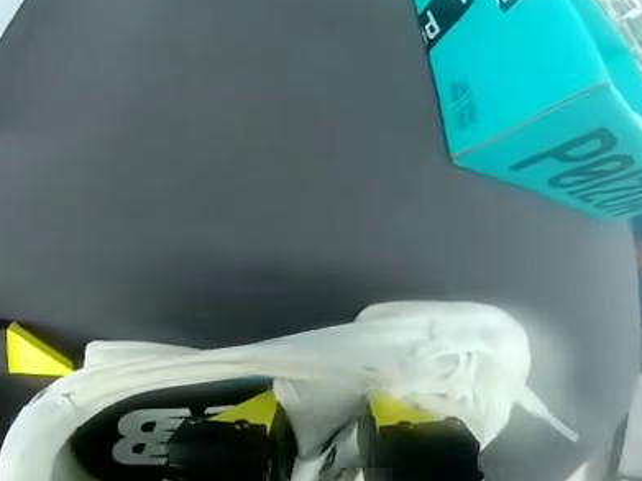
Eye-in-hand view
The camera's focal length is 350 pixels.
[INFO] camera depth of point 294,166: 8.7 inches
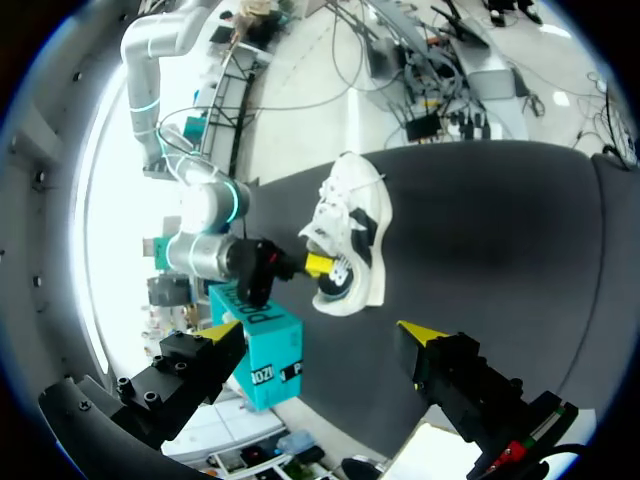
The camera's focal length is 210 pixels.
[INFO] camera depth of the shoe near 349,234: 12.9 inches
